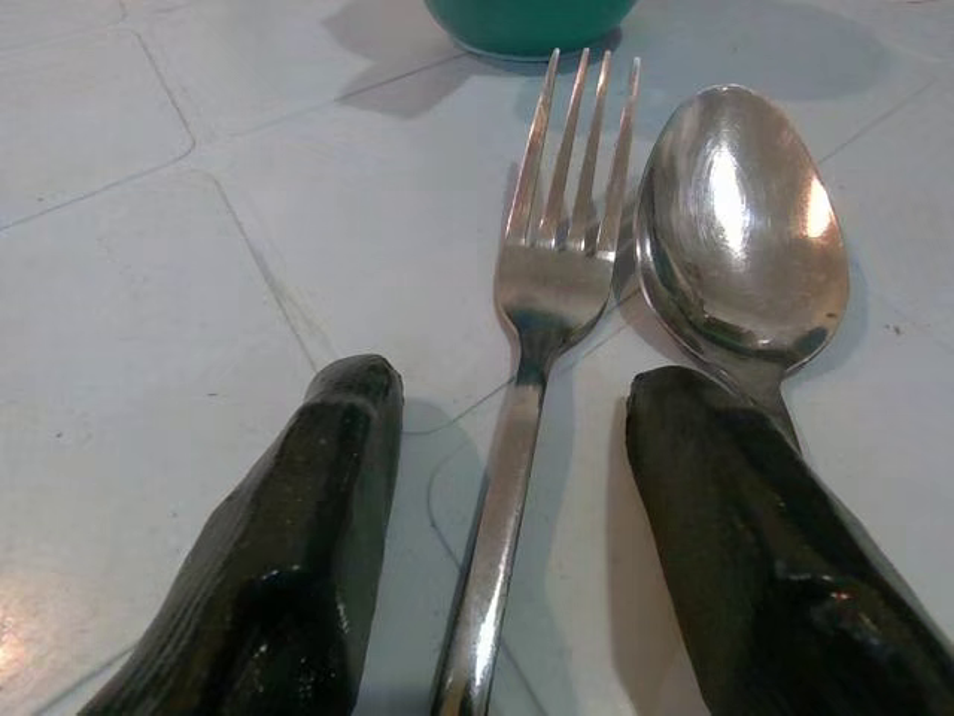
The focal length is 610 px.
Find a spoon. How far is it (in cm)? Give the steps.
Location: (743, 264)
Edges: (637, 220), (848, 294)
Size in pixels = √((848 − 637)² + (294 − 220)²) = 224 px
Actual size ≈ 4.1 cm
Depth = focal length × actual size / size in pixels = 610 × 4.1 / 224 = 11.2 cm
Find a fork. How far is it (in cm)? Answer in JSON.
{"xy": [555, 272], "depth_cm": 12.0}
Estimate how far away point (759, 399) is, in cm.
10.4
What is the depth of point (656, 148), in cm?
12.5
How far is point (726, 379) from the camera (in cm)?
10.7
